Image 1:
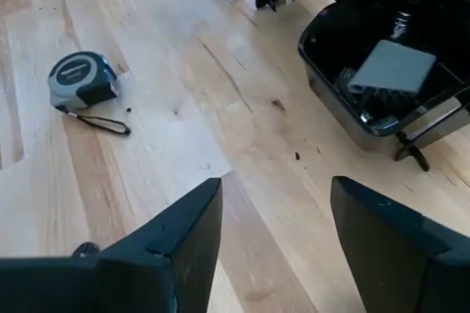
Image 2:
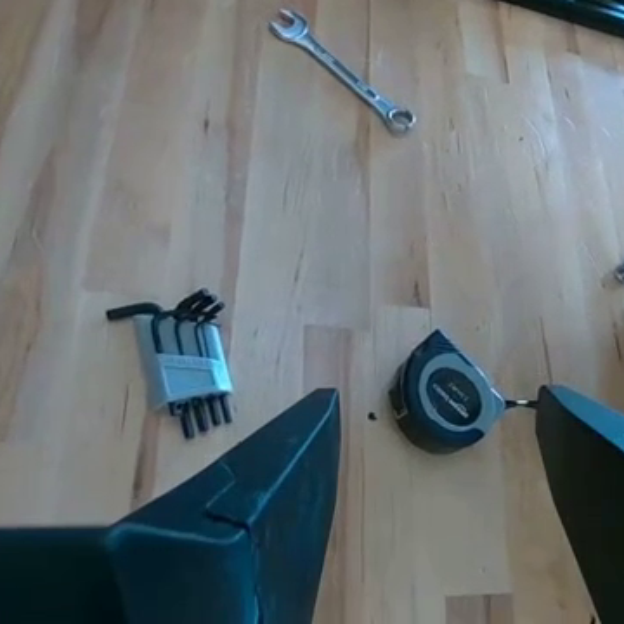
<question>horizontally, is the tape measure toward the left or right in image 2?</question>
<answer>right</answer>
